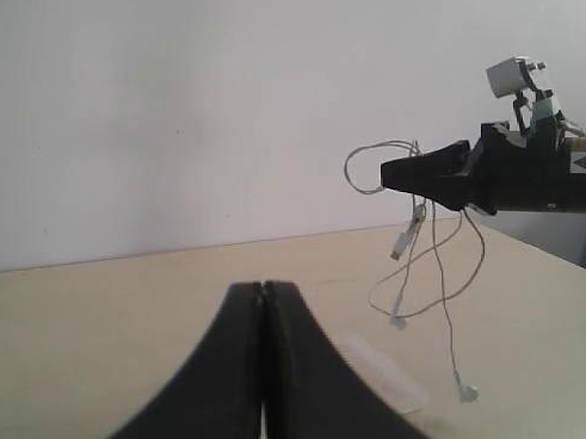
Question: How far off is point x=580, y=93 from point x=548, y=329, in cm? Format: JSON
Answer: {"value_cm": 65.0}

Question: Give the depth of point x=145, y=438 relative to the camera. Answer in cm. Format: JSON
Answer: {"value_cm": 6.7}

Question: Along the viewing direction, how far away is point x=53, y=413, in cm? Format: JSON
Answer: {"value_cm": 45.4}

Question: Now determine: point x=470, y=437 or point x=580, y=93, which is farther from the camera? Format: JSON
Answer: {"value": "point x=580, y=93"}

Question: At what distance from the camera does point x=239, y=271 appear, in cm? Format: JSON
Answer: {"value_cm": 74.2}

Question: How far is point x=548, y=329 from me, looking through this camera, in cm? Format: JSON
Answer: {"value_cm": 76.1}

Question: How far is point x=381, y=285 from where the picture was taken, in cm? Format: JSON
Answer: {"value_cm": 78.7}

